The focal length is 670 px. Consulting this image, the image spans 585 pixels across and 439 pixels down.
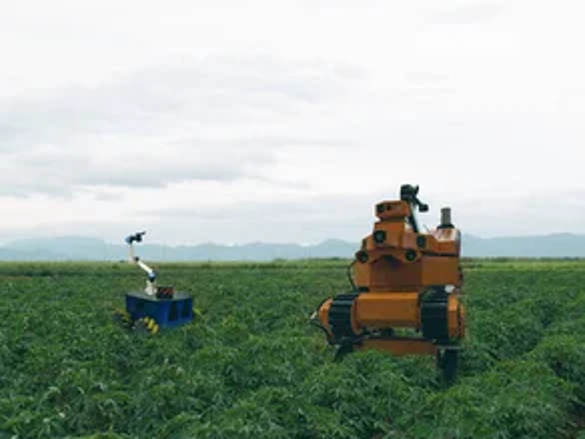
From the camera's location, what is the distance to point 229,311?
85.0 feet

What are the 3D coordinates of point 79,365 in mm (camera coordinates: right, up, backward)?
(-3586, -2498, -12040)

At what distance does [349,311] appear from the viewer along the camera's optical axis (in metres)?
14.3

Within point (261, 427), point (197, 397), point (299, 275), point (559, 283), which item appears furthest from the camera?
point (299, 275)

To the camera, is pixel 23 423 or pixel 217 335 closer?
pixel 23 423

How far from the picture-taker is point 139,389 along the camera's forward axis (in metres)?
9.98

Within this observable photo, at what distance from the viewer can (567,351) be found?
528 inches

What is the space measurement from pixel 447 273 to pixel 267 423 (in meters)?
8.23

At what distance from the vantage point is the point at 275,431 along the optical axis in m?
7.61

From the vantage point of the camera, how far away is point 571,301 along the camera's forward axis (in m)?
26.7

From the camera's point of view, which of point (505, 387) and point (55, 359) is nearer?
point (505, 387)

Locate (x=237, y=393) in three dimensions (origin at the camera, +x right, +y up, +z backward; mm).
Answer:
(-855, -2818, -11071)

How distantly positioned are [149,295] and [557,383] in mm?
12628

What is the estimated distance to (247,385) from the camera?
11.5 m

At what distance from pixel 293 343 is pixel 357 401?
4.37m

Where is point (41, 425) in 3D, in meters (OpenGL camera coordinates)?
(-2.56, -2.13, -7.34)

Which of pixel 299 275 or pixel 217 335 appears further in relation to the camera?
pixel 299 275

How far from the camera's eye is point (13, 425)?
7.33 metres

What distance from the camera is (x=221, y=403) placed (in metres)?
9.63

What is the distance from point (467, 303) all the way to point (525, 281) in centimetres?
1951

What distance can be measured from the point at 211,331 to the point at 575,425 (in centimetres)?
861

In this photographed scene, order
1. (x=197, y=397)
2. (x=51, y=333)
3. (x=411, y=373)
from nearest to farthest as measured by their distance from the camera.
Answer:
(x=197, y=397)
(x=411, y=373)
(x=51, y=333)

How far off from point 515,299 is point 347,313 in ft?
60.2
